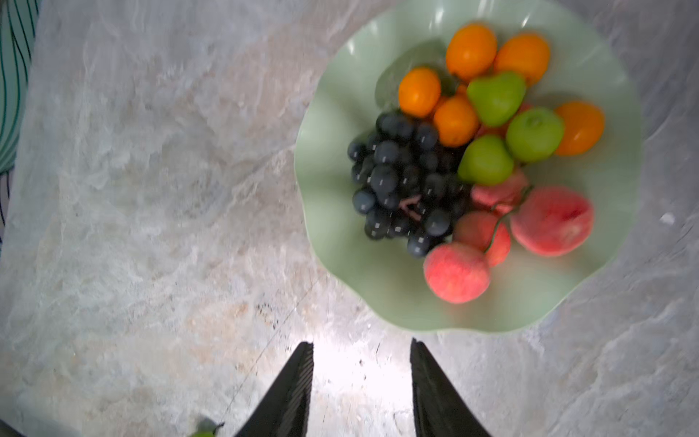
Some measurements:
tool tip to the fruit bowl @ column 340, row 245 along axis (centimetres) ... 11
